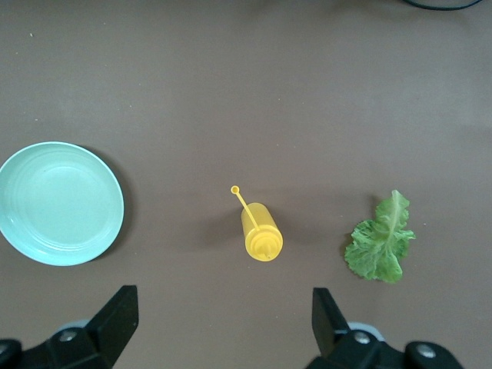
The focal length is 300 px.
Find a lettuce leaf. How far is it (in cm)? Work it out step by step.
Pixel: (383, 242)
Endpoints: (356, 226), (408, 244)
Size in the image = √((408 − 356)² + (244 − 226)²) = 55 px
Actual size ≈ 10.1 cm
Depth = focal length × actual size / size in the image = 300 × 10.1 / 55 = 55.1 cm
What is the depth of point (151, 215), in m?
0.499
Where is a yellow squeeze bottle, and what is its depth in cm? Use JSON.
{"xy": [261, 234], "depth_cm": 36.2}
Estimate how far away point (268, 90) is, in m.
0.481
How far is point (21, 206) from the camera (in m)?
0.476
